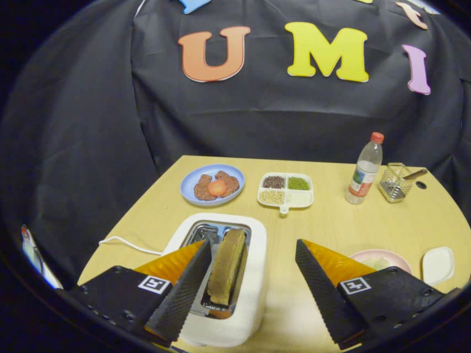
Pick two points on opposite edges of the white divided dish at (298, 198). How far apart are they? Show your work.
Real size ≈ 16.0 cm
Edges: (258, 192), (313, 194)
Size in the image = √((313 − 258)² + (194 − 192)²) = 55 px
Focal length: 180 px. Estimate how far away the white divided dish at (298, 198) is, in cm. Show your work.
Depth = focal length × real size ÷ size in the image = 180 × 16.0 ÷ 55 = 52.4 cm
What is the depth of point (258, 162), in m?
0.699
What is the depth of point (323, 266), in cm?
9.3
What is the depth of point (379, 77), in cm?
55.8
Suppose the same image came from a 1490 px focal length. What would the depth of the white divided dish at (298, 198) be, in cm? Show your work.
Depth = focal length × real size ÷ size in the image = 1490 × 16.0 ÷ 55 = 433.5 cm
